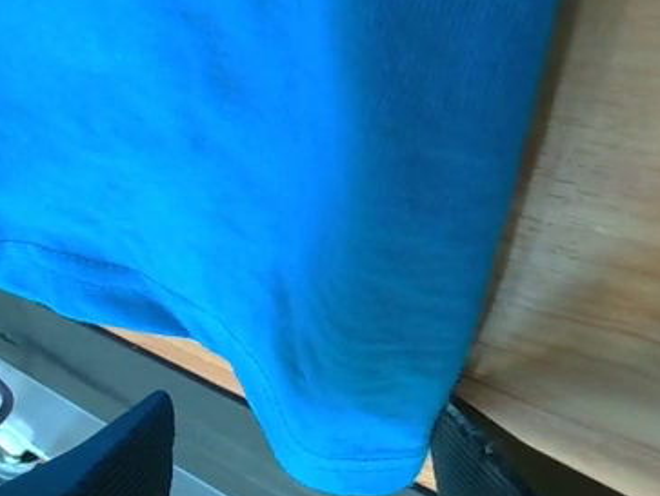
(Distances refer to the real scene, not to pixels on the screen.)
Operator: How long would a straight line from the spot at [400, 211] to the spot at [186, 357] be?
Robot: I get 14.5 centimetres.
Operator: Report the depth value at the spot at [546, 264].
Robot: Close to 9.8 centimetres.
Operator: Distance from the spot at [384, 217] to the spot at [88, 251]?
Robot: Approximately 9.6 centimetres.
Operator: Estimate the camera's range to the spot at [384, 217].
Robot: Depth: 9.9 centimetres.
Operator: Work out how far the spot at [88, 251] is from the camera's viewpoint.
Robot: The depth is 16.9 centimetres.
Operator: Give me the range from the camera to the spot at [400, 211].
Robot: Its depth is about 9.8 centimetres.
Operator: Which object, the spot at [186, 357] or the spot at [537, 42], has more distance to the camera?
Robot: My answer is the spot at [186, 357].
